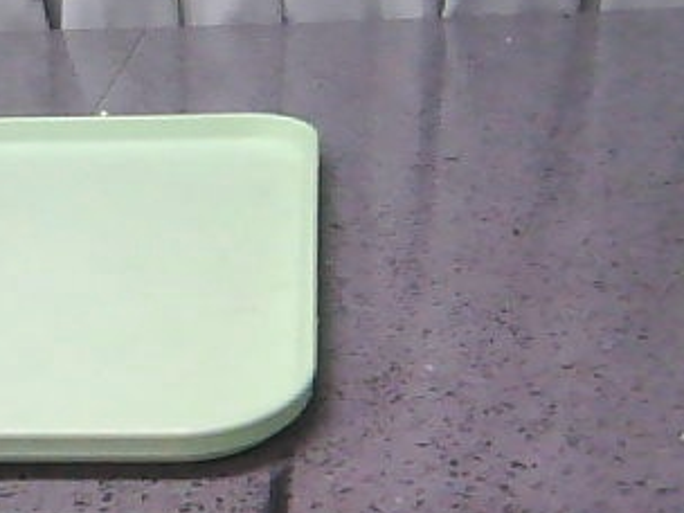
### is point (x=194, y=199) nearer to camera compared to point (x=595, y=455)
No.

### Is it point (x=415, y=158) or point (x=208, y=511) that's closer to the camera? Use a full sentence.
Measured from the camera, the closer of point (x=415, y=158) and point (x=208, y=511) is point (x=208, y=511).

### For this image, determine the depth of point (x=354, y=172). A rough figure will do. Use a full sentence.
Point (x=354, y=172) lies at roughly 47 centimetres from the camera.

### Say which is nearer to the lens: point (x=487, y=331) or point (x=46, y=457). Use a full sentence.
Weighing point (x=487, y=331) against point (x=46, y=457) for camera distance, the nearer is point (x=46, y=457).

### Not the pixel distance, the real one: how far is point (x=194, y=199) from point (x=354, y=172)? A rough figure will do. Use a full sentence.
Taking depth into account, point (x=194, y=199) and point (x=354, y=172) are 7 centimetres apart.

